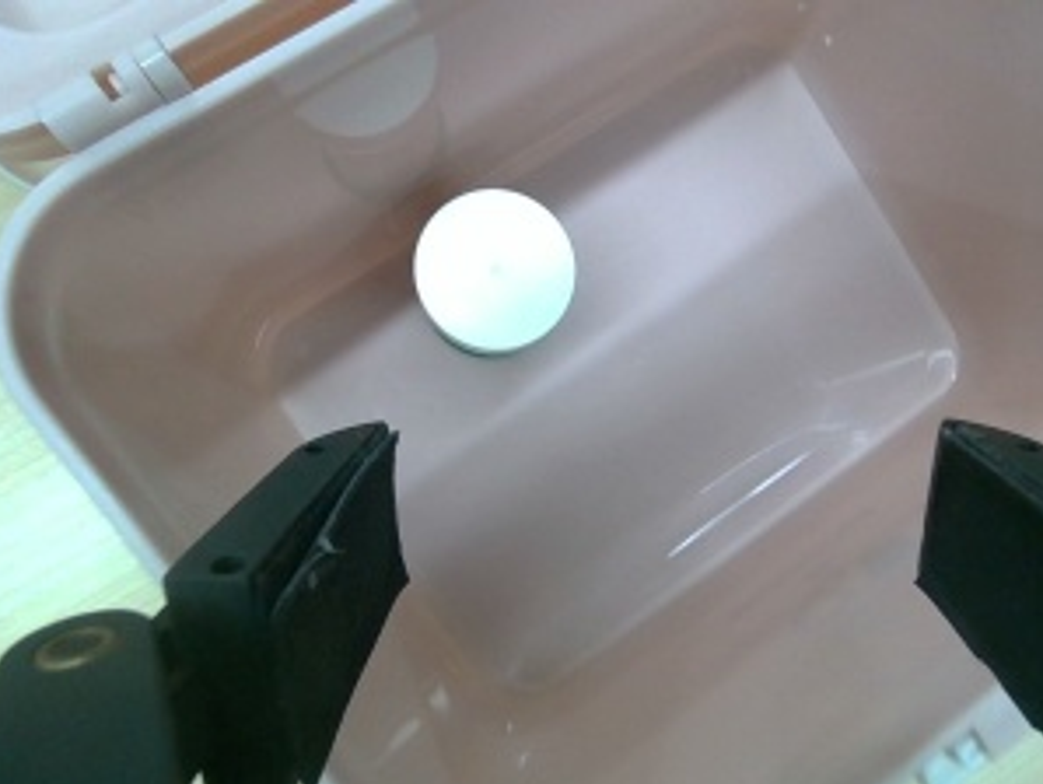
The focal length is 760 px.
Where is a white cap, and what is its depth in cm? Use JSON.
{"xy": [495, 271], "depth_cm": 18.8}
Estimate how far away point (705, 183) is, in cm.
25.4
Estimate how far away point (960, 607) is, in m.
0.093
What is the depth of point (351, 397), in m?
0.236
